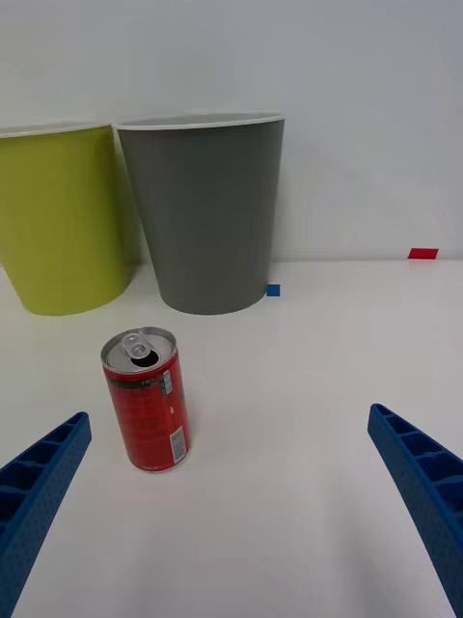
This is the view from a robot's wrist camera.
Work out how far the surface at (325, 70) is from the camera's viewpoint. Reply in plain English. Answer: From where the picture was taken, the surface at (325, 70) is about 50.1 centimetres away.
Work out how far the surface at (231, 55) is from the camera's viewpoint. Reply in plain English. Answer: From where the picture was taken, the surface at (231, 55) is about 50.2 centimetres away.
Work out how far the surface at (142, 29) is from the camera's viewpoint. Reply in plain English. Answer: From where the picture was taken, the surface at (142, 29) is about 49.5 centimetres away.
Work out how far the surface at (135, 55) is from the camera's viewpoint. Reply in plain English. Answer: From where the picture was taken, the surface at (135, 55) is about 51.0 centimetres away.
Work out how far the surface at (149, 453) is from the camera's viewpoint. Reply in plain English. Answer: From where the picture was taken, the surface at (149, 453) is about 27.9 centimetres away.
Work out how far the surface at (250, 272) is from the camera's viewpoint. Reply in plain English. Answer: From where the picture was taken, the surface at (250, 272) is about 48.7 centimetres away.
